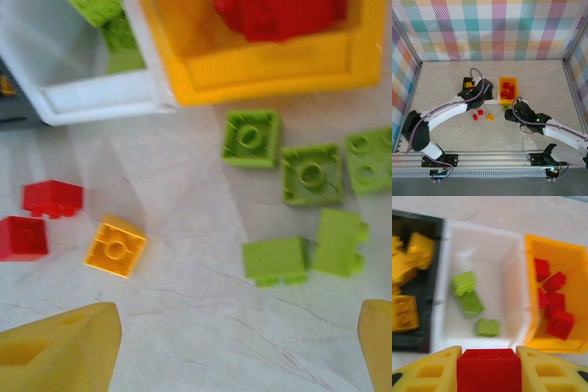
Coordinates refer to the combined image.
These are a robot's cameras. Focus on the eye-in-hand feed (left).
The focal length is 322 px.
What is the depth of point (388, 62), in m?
0.191
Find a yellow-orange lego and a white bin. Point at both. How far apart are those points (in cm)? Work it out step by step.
Yellow-orange lego: pixel (115, 246), depth ≈ 22.1 cm
White bin: pixel (82, 93), depth ≈ 22.6 cm
Offset across the image ≈ 11.0 cm
Depth offset = 22.6 - 22.1 = 0.5 cm
Total distance = sqrt(offset across the image^2 + depth offset^2) = sqrt(11.0^2 + 0.5^2) = 11.0 cm
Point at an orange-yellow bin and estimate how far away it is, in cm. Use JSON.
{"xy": [269, 68], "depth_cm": 17.7}
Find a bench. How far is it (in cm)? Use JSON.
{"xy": [197, 188], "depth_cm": 22.6}
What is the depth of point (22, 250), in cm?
25.0
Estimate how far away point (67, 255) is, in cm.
26.0
